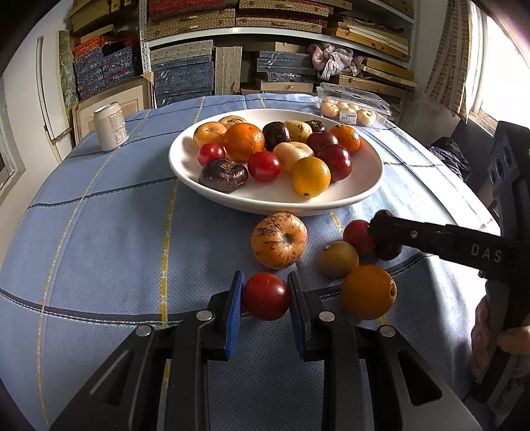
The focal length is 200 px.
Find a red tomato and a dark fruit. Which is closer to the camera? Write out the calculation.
Red tomato: pixel (267, 296), depth: about 10.1 cm
Dark fruit: pixel (391, 252), depth: about 14.2 cm
Comparison: 10.1 < 14.2
Closer to the camera: red tomato
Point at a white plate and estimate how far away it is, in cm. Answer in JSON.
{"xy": [371, 186], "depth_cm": 17.4}
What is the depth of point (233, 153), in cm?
21.6
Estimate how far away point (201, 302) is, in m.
0.131
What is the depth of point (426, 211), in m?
0.208
